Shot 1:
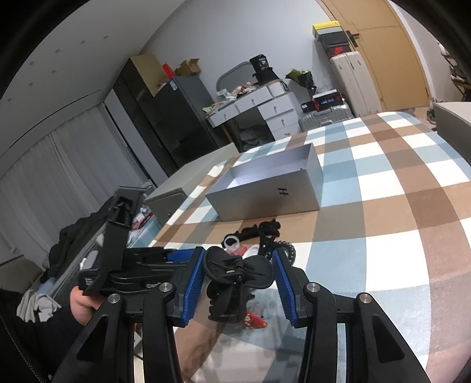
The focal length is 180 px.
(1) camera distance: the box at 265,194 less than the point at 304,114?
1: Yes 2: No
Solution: 1
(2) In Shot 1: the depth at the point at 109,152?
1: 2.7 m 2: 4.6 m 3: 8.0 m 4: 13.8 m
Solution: 1
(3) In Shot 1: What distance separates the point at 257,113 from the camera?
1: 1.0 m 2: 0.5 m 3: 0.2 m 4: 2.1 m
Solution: 4
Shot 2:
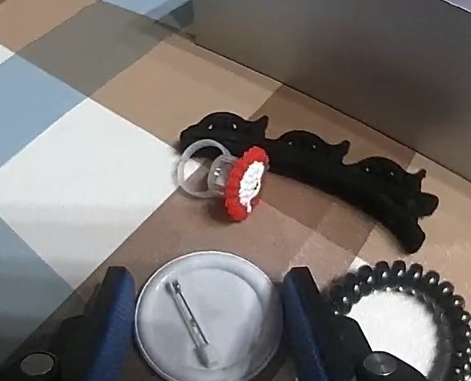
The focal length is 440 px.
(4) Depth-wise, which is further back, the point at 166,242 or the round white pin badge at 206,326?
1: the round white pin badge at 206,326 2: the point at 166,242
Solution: 2
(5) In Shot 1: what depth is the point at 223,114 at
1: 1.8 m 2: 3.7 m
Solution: 1
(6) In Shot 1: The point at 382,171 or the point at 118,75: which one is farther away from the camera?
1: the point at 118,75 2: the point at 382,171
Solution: 1
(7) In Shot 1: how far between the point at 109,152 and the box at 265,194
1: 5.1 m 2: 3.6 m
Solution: 2
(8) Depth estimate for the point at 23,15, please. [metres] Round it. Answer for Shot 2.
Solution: 0.2 m
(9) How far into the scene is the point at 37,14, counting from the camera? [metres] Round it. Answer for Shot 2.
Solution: 0.2 m
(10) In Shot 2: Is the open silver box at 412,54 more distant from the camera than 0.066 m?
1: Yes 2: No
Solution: 1
